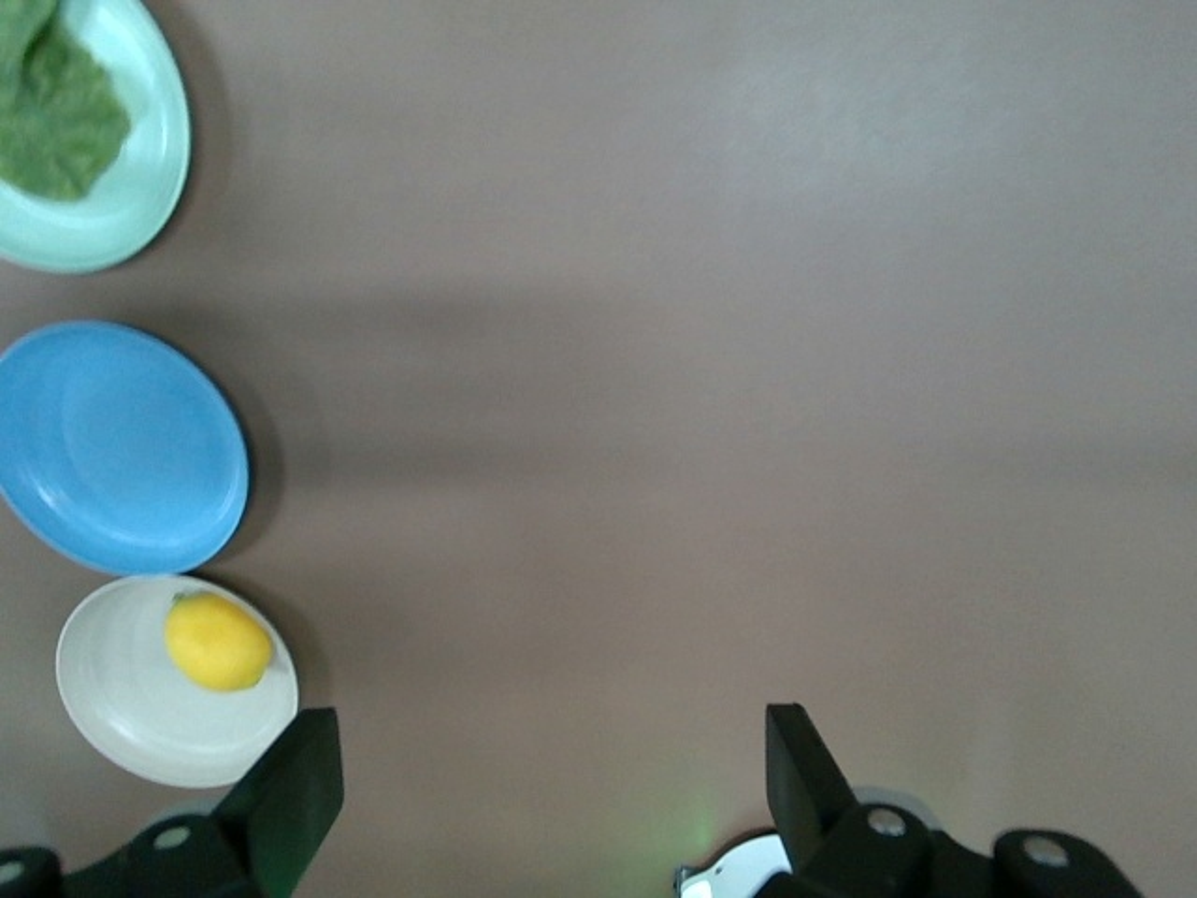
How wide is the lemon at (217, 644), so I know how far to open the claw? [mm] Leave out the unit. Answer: 79
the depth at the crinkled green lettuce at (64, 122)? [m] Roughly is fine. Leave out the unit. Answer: 0.45
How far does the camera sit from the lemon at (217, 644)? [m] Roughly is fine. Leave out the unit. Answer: 0.53
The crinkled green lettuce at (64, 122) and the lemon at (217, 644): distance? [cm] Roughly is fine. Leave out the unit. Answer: 36
